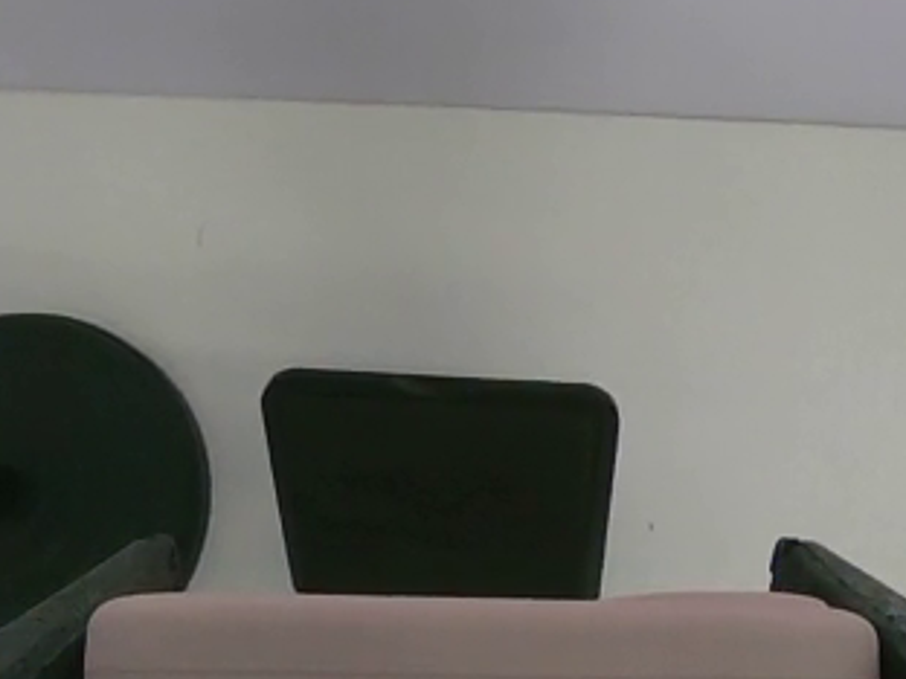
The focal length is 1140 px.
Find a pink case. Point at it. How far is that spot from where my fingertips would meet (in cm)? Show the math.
Where the fingertips would meet: at (484, 567), depth ≈ 14.9 cm
Pink case: at (680, 665), depth ≈ 10.4 cm
Forward = object depth − fingertip depth = 10.4 − 14.9 = -4.5 cm
Right of the fingertips ≈ 1.8 cm
Down from the fingertips ≈ 0.4 cm
Straight-line distance = √(forward² + right² + down²) = √((-4.5)² + 1.8² + 0.4²) = 4.9 cm
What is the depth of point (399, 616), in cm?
10.4
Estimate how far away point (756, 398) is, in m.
0.341
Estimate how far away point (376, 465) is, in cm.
22.3
